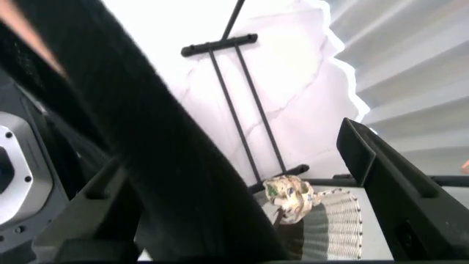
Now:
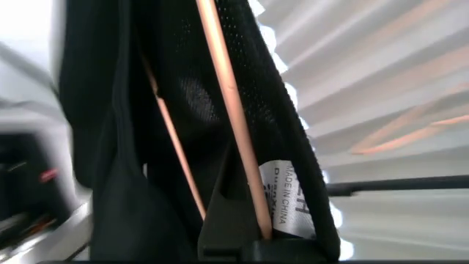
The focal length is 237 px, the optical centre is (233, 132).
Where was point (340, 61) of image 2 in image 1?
[432, 27]
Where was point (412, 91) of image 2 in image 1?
out of view
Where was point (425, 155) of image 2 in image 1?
out of view
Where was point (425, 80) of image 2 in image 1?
out of view
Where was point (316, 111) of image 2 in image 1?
[395, 88]
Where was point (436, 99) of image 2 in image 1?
out of view
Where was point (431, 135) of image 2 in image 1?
out of view
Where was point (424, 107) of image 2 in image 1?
out of view
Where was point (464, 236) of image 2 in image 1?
out of view
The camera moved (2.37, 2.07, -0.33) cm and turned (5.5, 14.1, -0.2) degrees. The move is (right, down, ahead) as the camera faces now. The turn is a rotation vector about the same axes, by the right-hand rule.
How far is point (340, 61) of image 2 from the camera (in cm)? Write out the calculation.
In image 1: (432, 27)
Lens distortion: too large to triangulate
Depth ≈ 107.1 cm
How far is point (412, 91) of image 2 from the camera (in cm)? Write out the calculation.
In image 1: out of view, so can't triangulate
Depth ≈ 87.3 cm
